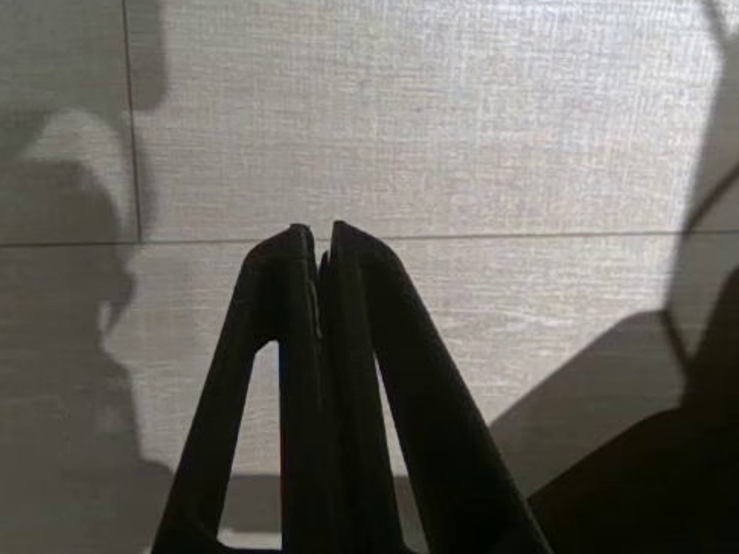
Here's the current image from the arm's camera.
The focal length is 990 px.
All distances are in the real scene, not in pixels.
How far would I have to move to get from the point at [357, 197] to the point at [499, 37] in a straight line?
As the crow flies, the point at [357, 197] to the point at [499, 37] is 8.9 cm.
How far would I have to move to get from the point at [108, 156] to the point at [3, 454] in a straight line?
As the crow flies, the point at [108, 156] to the point at [3, 454] is 16.6 cm.
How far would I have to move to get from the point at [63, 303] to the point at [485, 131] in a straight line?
As the crow flies, the point at [63, 303] to the point at [485, 131] is 20.5 cm.
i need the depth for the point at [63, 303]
The z-distance from the camera to the point at [63, 303] is 44.8 cm.
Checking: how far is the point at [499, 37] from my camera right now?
From the look of it, the point at [499, 37] is 42.4 cm from the camera.
